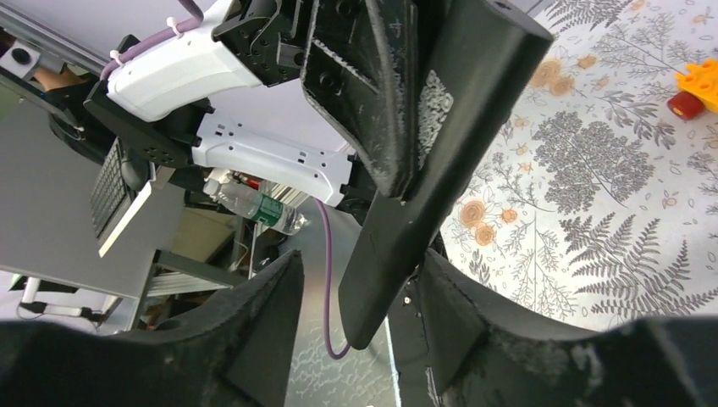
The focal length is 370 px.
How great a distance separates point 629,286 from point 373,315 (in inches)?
11.83

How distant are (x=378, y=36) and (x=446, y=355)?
9.7cm

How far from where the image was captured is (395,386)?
0.481 meters

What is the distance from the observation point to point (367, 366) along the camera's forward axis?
20.92 inches

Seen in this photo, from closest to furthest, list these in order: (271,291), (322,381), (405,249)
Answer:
(271,291) → (405,249) → (322,381)

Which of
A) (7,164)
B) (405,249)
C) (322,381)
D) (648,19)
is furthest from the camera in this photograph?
(7,164)

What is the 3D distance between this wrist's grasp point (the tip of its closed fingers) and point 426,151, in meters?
0.057

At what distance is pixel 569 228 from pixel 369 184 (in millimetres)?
239

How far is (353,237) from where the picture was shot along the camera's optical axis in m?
0.683

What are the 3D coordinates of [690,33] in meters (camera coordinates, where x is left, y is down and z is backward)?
(-0.346, -0.183, -0.383)

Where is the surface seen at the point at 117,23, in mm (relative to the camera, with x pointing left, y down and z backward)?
(395, -296, -583)

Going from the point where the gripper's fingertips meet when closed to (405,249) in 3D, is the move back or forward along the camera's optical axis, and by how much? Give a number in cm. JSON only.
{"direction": "back", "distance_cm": 2.2}

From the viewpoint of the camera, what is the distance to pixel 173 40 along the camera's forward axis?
30.8 centimetres

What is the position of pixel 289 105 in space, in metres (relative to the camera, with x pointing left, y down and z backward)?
(0.152, -0.211, -0.759)

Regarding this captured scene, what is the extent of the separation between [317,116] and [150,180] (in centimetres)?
35.1

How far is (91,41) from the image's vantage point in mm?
600

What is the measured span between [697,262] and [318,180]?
38.4cm

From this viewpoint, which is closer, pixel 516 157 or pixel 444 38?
pixel 444 38

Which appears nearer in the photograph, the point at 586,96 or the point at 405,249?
the point at 405,249

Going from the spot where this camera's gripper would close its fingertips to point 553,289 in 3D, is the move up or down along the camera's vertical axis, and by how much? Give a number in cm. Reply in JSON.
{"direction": "down", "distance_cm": 6.8}

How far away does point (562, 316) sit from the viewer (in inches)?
14.46

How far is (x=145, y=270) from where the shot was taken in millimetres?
1573

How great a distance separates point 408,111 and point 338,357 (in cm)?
54.0

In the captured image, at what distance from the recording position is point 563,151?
439 millimetres

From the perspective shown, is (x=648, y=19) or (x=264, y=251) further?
(x=264, y=251)

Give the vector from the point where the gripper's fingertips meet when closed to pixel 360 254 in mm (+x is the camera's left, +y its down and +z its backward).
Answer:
(0, 3, -16)

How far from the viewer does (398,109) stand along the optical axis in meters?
0.113
